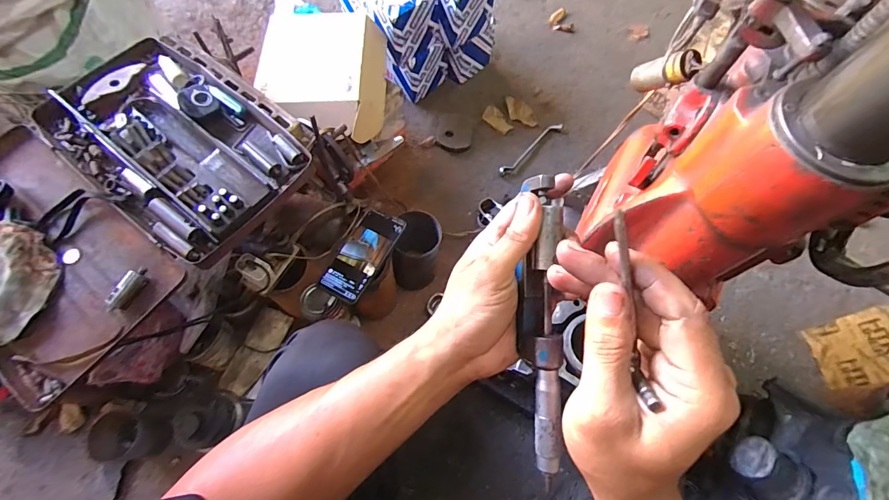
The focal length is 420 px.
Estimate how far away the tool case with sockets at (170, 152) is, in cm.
57.6
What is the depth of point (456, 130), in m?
1.048
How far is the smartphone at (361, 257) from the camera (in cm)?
70.0
